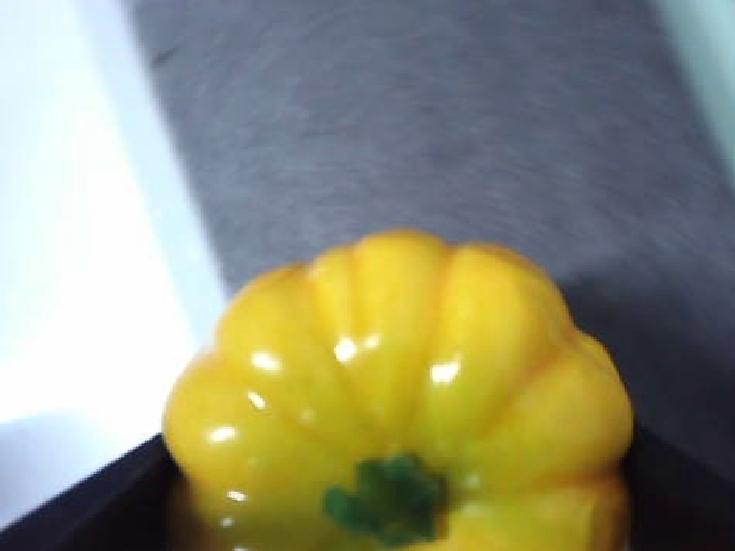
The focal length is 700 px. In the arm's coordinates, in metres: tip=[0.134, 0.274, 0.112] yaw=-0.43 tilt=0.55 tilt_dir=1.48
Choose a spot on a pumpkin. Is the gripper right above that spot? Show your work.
Pumpkin: at (398, 454)
Spot straight below the gripper: (401, 448)
Offset right in the picture ~ 0.003 m
Offset up in the picture ~ 0.001 m
Picture right, in the arm's axes = (cos(yaw), sin(yaw)) = (cos(-0.43), sin(-0.43)) = (0.909, -0.417)
Picture up, in the arm's axes = (-sin(yaw), cos(yaw)) = (0.417, 0.909)
Move = offset right * picture right + offset up * picture up = 0.003 * (0.909, -0.417) + 0.001 * (0.417, 0.909) = (0.003, 0.000) m
New position = tip + move = (0.134, 0.274) + (0.003, 0.000) = (0.137, 0.274) m
Length of the move = sqrt(0.003**2 + 0.000**2) = 0.003 m
Lined up (within 0.02 m)? 0.003 < 0.02, so yes
